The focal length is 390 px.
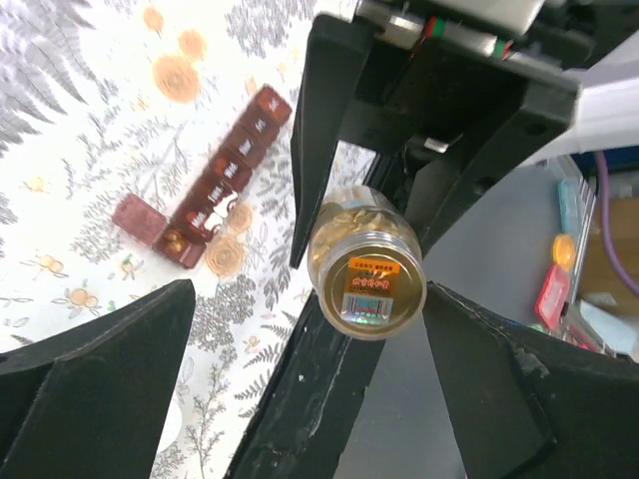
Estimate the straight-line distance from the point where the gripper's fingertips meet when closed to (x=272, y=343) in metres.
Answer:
0.28

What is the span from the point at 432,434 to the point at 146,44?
1.910 feet

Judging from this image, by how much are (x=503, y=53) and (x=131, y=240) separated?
30.6 centimetres

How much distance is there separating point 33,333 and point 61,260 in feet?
0.19

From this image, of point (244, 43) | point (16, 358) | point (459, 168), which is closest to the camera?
point (16, 358)

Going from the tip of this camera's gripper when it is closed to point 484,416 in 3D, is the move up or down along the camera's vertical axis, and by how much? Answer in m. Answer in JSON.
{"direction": "down", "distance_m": 0.025}

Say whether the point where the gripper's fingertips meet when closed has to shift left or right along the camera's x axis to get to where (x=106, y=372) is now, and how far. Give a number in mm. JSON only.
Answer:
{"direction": "left", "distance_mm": 45}

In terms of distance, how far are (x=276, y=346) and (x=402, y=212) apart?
240 millimetres

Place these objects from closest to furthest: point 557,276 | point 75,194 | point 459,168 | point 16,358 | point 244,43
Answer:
point 16,358 → point 459,168 → point 75,194 → point 244,43 → point 557,276

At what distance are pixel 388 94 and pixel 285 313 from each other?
28.9 cm

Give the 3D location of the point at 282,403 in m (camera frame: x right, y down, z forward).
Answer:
(-0.031, 0.169, 0.412)

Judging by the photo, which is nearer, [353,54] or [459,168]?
[353,54]

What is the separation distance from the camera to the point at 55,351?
0.08 meters

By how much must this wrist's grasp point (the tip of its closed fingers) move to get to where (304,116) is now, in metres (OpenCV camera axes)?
(-0.002, -0.070, 0.011)

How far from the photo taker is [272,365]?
40.5cm

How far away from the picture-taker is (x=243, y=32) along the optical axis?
0.41 meters

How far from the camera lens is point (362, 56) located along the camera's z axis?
0.438ft

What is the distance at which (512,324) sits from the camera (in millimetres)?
99

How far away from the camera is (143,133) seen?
0.35 metres

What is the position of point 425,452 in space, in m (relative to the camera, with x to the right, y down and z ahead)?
(0.157, 0.288, 0.533)

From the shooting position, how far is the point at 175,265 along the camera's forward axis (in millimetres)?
357

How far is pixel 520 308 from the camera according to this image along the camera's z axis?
2.261ft

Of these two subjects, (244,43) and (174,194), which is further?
(244,43)

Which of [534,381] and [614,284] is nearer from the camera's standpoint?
[534,381]

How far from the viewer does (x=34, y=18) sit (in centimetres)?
30.5

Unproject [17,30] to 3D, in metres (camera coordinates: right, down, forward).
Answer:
(-0.226, -0.164, 0.298)

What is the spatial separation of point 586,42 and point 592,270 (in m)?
2.00
